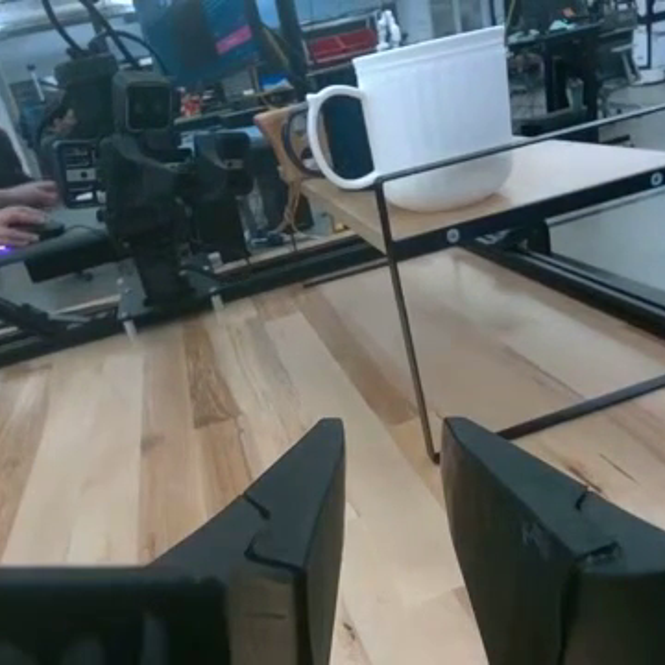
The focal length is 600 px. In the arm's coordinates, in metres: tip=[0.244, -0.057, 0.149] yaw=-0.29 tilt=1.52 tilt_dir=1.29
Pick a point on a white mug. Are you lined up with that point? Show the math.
White mug: pixel (433, 84)
Spot straight below the gripper: below the image
Gap right in the image ≈ 0.048 m
Gap up in the image ≈ 0.252 m
Image right, in the arm's axes = (cos(yaw), sin(yaw)) = (cos(-0.29), sin(-0.29)) = (0.958, -0.286)
Image up, in the arm's axes = (-sin(yaw), cos(yaw)) = (0.286, 0.958)
Move = gap right * image right + gap up * image up = 0.048 * (0.958, -0.286) + 0.252 * (0.286, 0.958) = (0.118, 0.228) m
New position = tip + move = (0.244, -0.057) + (0.118, 0.228) = (0.362, 0.171) m
Length of the move = sqrt(0.118^2 + 0.228^2) = 0.257 m
Lined up (within 0.02 m)? 0.257 >= 0.02, so no
